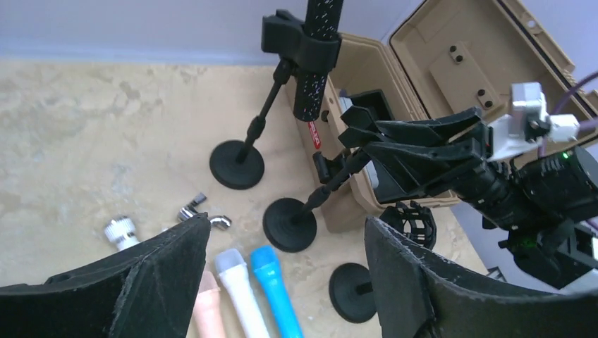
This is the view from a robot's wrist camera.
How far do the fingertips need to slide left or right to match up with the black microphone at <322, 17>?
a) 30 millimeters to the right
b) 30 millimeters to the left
a)
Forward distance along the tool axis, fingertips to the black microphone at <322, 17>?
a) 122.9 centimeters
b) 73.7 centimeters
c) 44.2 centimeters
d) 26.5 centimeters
d)
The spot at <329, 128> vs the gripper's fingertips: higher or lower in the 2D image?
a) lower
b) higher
b)
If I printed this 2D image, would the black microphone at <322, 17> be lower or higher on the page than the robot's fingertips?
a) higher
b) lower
a)
